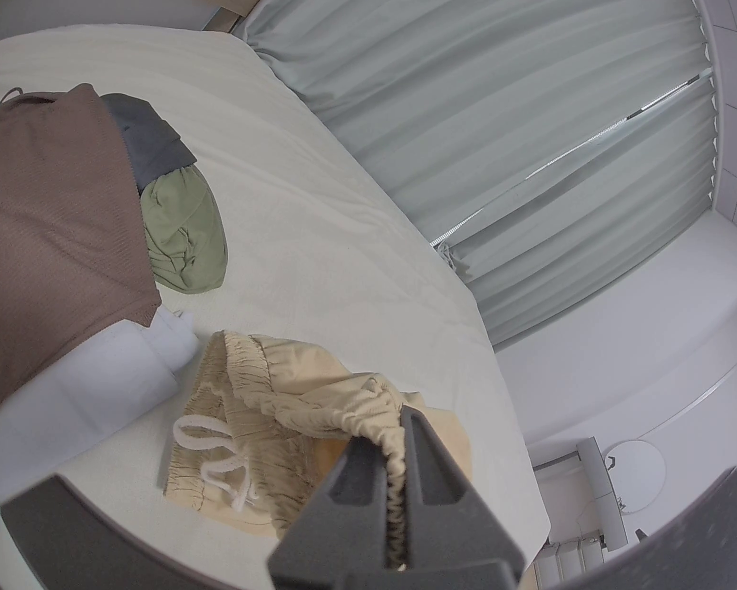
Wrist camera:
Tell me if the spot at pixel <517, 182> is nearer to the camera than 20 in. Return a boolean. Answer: false
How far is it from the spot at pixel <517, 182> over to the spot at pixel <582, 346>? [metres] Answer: 1.524 m
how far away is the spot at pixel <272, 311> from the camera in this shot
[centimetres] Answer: 29.6 cm
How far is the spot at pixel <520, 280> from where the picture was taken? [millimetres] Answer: 1574 mm
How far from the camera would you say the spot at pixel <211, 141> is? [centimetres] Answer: 32.4 cm
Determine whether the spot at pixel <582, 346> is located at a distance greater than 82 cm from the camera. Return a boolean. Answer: true
